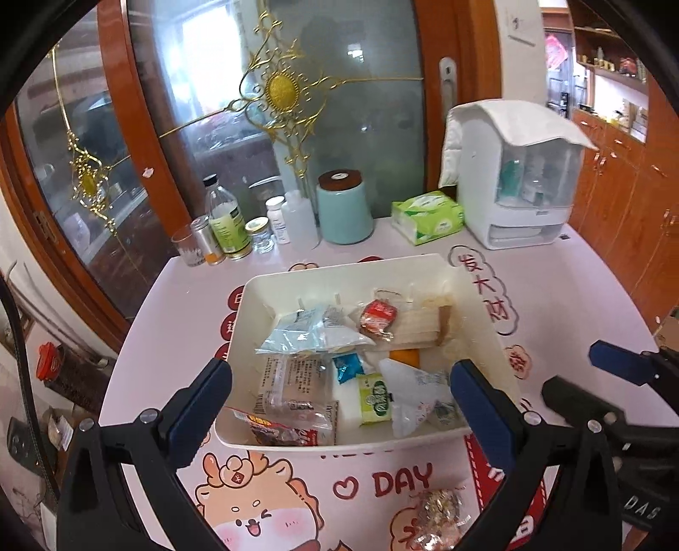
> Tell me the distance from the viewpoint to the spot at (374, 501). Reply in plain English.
Approximately 21.9 centimetres.
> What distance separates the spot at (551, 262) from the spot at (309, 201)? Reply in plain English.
Best guess: 53.7 centimetres.
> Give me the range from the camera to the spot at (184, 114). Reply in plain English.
I'd estimate 40.6 centimetres.
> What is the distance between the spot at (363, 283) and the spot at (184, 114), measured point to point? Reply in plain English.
Roughly 53.0 centimetres in a straight line.
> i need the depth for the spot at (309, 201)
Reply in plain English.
The camera is 50.2 centimetres from the spot at (309, 201).
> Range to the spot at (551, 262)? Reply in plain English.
I'd estimate 42.4 centimetres.
